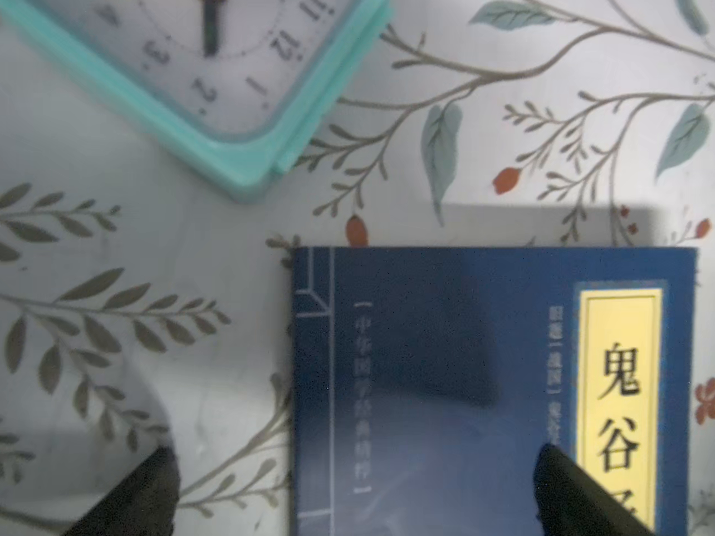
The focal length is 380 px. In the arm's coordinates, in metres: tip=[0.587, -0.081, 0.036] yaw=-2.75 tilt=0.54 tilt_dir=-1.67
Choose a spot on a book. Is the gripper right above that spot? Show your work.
Book: at (467, 356)
Where the gripper would land: (349, 453)
Error right in the image ≈ 0.035 m
Error up in the image ≈ 0.022 m
Image right, in the arm's axes = (cos(yaw), sin(yaw)) = (cos(-2.75), sin(-2.75)) = (-0.924, -0.382)
Image up, in the arm's axes = (-sin(yaw), cos(yaw)) = (0.382, -0.924)
Move = error right · image right + error up · image up = 0.035 · (-0.924, -0.382) + 0.022 · (0.382, -0.924) = (-0.024, -0.034) m
Goal = tip + move = (0.587, -0.081) + (-0.024, -0.034) = (0.563, -0.115) m
Distance to move = √((-0.024)² + (-0.034)²) = 0.042 m
Lined up (within 0.02 m)? 0.042 ≥ 0.02, so no
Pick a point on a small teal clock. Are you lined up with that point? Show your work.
Small teal clock: at (215, 22)
Where the gripper would land: (349, 453)
Error right in the image ≈ -0.031 m
Error up in the image ≈ 0.092 m
Image right, in the arm's axes = (cos(yaw), sin(yaw)) = (cos(-2.75), sin(-2.75)) = (-0.924, -0.382)
Image up, in the arm's axes = (-sin(yaw), cos(yaw)) = (0.382, -0.924)
Move = error right · image right + error up · image up = -0.031 · (-0.924, -0.382) + 0.092 · (0.382, -0.924) = (0.064, -0.073) m
Goal = tip + move = (0.587, -0.081) + (0.064, -0.073) = (0.651, -0.154) m
Distance to move = √(0.064² + (-0.073)²) = 0.097 m
Lined up (within 0.02 m)? 0.097 ≥ 0.02, so no
